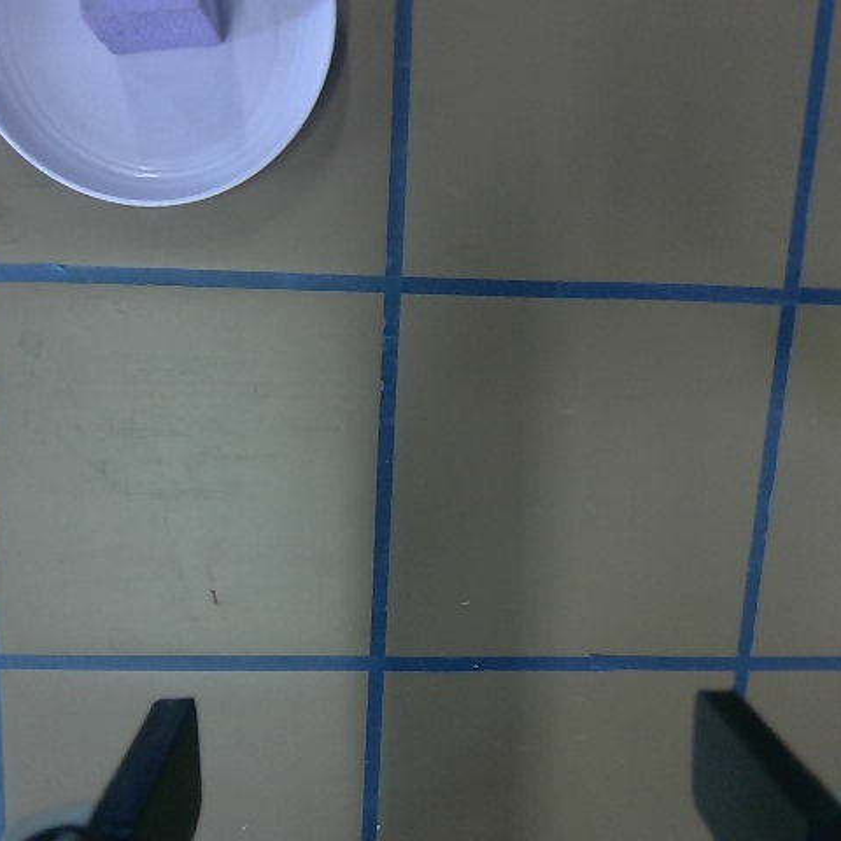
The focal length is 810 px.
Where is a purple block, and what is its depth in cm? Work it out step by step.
Position in the image: (135, 34)
Opposite edges: (90, 27), (218, 27)
Apparent size = 218 − 90 = 128 px
Physical size ≈ 6.2 cm
Depth = focal length × physical size / apparent size = 810 × 6.2 / 128 = 39.2 cm
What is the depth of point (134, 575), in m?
0.499
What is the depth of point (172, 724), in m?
0.132
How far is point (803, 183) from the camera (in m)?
0.478
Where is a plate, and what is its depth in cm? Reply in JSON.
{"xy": [167, 127], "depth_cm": 44.9}
